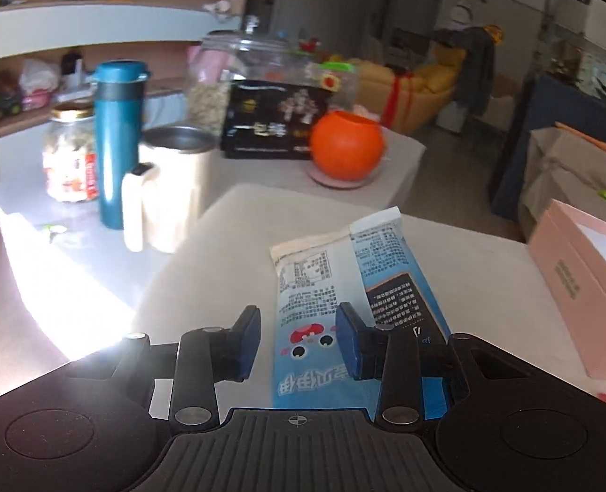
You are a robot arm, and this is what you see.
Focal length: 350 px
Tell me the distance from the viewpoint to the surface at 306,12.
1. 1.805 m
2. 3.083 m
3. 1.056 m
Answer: 2
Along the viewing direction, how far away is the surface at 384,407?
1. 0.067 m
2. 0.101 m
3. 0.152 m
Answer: 1
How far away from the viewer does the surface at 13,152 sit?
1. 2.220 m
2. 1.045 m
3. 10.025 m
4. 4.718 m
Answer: 2
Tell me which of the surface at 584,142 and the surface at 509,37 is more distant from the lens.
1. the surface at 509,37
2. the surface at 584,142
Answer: 1
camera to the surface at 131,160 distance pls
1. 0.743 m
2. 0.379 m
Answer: 2
